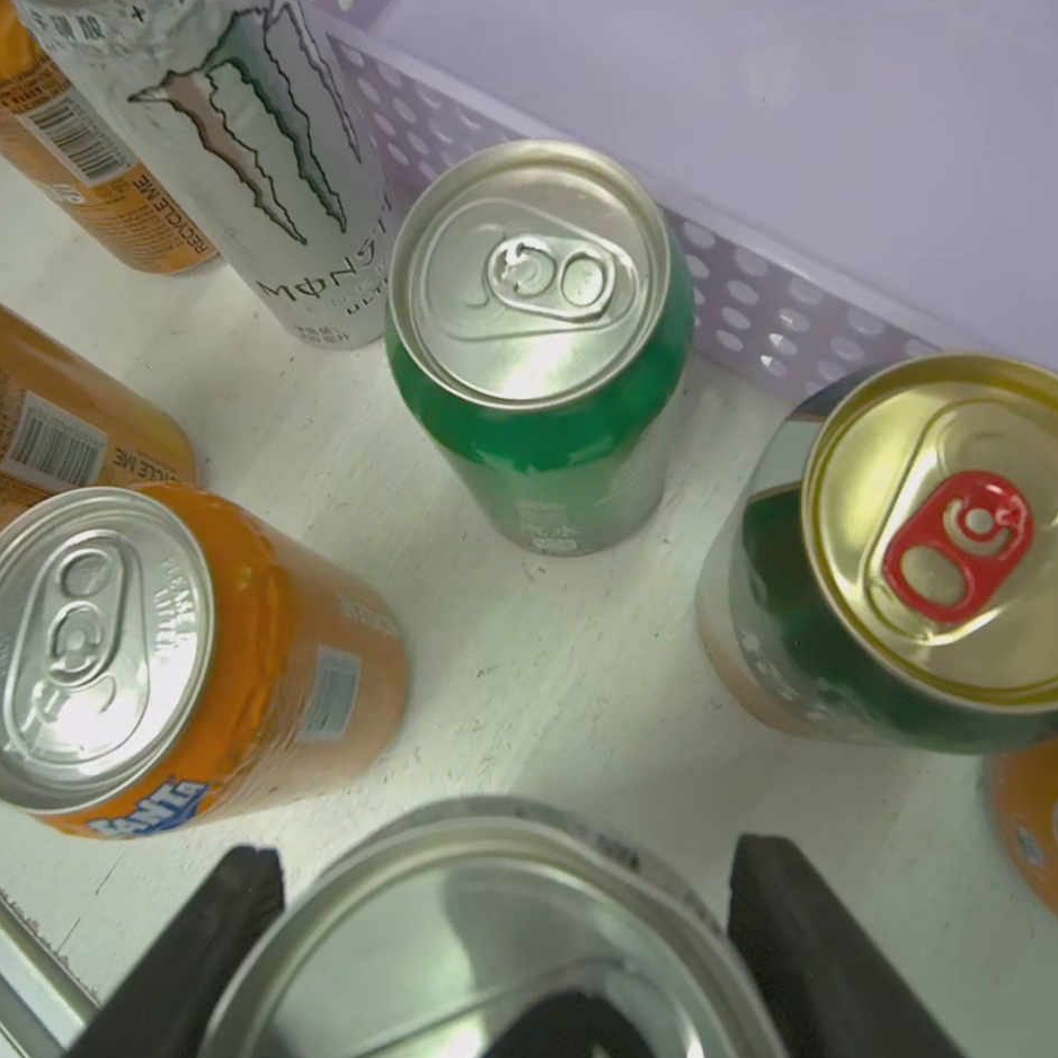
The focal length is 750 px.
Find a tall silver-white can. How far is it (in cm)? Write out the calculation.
Pixel: (211, 82)
Opposite edges: (119, 131), (310, 14)
Size in pixels = sqrt((310 - 119)^2 + (131 - 14)^2) = 224 px
Actual size ≈ 4.9 cm
Depth = focal length * actual size / size in pixels = 750 * 4.9 / 224 = 16.4 cm
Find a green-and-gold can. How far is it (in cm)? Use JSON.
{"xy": [961, 549], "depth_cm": 11.8}
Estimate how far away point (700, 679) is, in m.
0.223
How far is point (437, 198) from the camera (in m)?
0.151
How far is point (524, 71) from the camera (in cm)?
29.4
